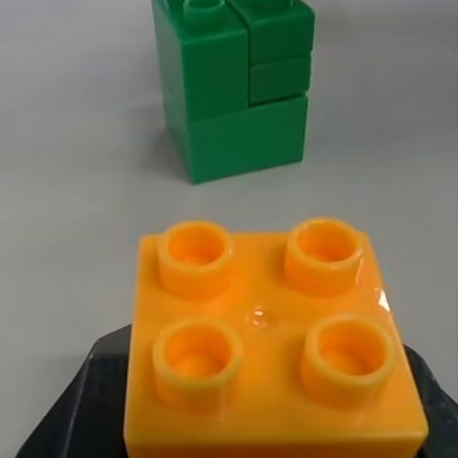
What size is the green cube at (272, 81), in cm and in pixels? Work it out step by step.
Real size ≈ 1.4 cm
Opposite edges: (250, 86), (308, 74)
Size in the image = sqrt((308 - 250)^2 + (86 - 74)^2) = 59 px
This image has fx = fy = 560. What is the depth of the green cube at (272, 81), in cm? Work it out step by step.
Distance = focal length * real size / size in the image = 560 * 1.4 / 59 = 13.3 cm
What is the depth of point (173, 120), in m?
0.147
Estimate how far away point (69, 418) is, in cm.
6.9
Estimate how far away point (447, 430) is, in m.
0.067
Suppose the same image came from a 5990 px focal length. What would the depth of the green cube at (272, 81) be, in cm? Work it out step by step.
Distance = focal length * real size / size in the image = 5990 * 1.4 / 59 = 142.1 cm
